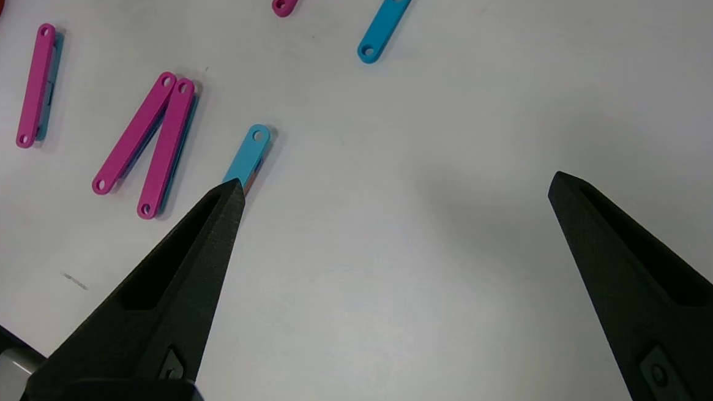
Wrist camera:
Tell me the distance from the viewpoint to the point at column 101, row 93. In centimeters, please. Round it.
40
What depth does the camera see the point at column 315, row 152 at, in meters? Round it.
0.33
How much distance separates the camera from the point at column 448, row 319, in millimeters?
281
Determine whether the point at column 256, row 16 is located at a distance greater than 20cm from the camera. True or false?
True.
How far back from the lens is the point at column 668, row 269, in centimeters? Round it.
8
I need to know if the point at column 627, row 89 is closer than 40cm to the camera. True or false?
True.
